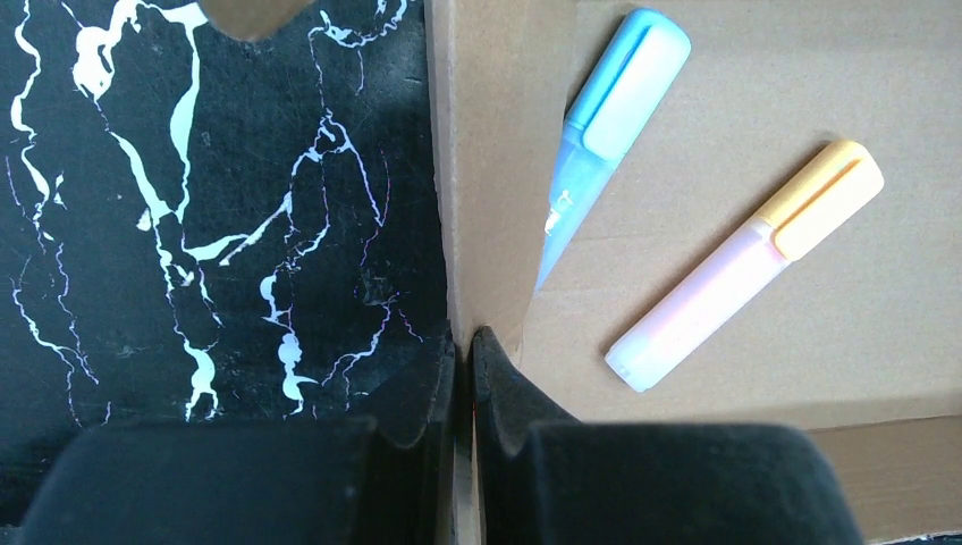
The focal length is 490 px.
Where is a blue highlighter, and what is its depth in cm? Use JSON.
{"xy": [635, 70], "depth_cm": 15.3}
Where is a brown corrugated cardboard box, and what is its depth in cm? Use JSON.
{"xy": [833, 360], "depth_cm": 21.2}
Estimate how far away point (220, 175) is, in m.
0.163
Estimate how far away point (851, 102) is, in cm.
17.4
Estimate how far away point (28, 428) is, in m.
0.186
